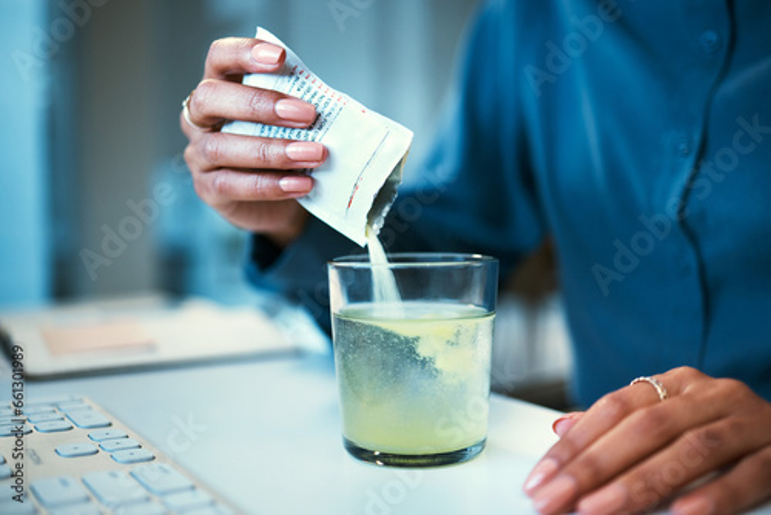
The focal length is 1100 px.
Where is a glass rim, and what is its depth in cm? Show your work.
Location: (414, 261)
Edge pixels: (327, 262), (497, 258)
Size in pixels = √((497 - 327)² + (262 - 258)²) = 170 px
Real size ≈ 8.6 cm
Distance from the camera = focal length · real size / size in pixels = 1100 · 8.6 / 170 = 55.6 cm
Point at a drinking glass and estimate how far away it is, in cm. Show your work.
Location: (414, 355)
Edge pixels: (414, 253), (414, 466)
Size in pixels = 466 - 253 = 213 px
Real size ≈ 9.7 cm
Distance from the camera = focal length · real size / size in pixels = 1100 · 9.7 / 213 = 50.1 cm
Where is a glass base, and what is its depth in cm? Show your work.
Location: (412, 458)
Edge pixels: (346, 449), (478, 454)
Size in pixels = √((478 - 346)² + (454 - 449)²) = 132 px
Real size ≈ 6.0 cm
Distance from the camera = focal length · real size / size in pixels = 1100 · 6.0 / 132 = 50.0 cm
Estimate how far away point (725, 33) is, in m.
0.700
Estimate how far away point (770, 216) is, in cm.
68.3
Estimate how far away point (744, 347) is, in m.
0.708
